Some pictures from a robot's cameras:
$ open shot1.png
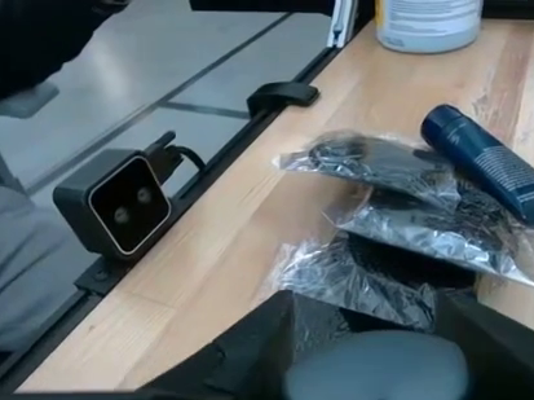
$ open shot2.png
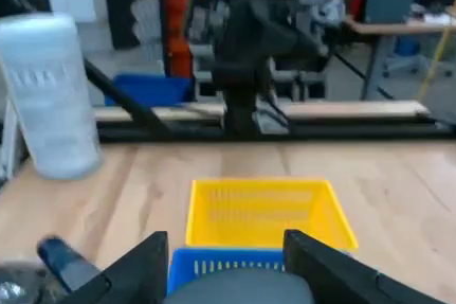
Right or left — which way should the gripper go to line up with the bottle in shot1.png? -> right
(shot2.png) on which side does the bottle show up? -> left
